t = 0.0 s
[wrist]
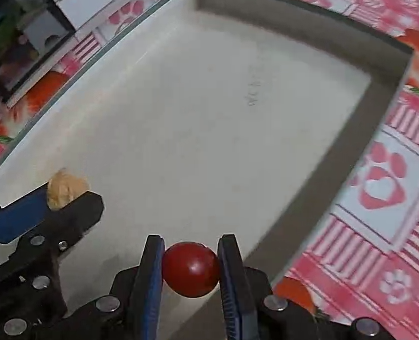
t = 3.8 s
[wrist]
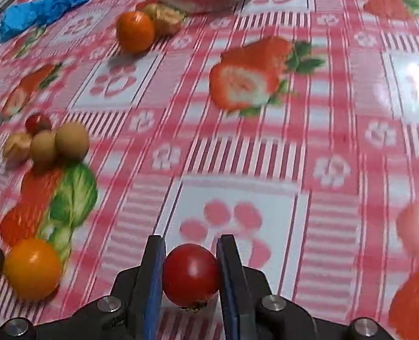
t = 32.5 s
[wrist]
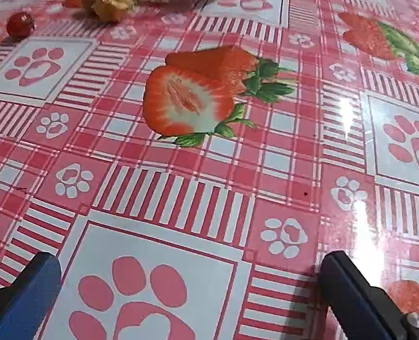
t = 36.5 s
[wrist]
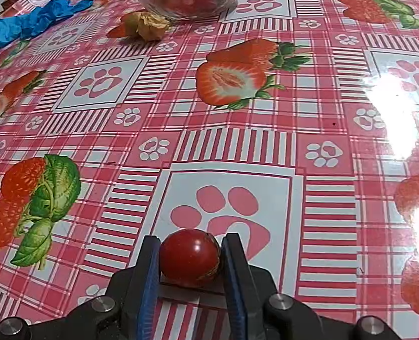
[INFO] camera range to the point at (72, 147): 196 mm
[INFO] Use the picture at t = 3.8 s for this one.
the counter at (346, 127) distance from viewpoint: 165 mm
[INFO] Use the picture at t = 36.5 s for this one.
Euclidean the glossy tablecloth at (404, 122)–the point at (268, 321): 146 mm
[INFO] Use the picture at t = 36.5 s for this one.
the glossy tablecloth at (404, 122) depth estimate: 154 mm
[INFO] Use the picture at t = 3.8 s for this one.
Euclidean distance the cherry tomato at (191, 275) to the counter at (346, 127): 122 mm
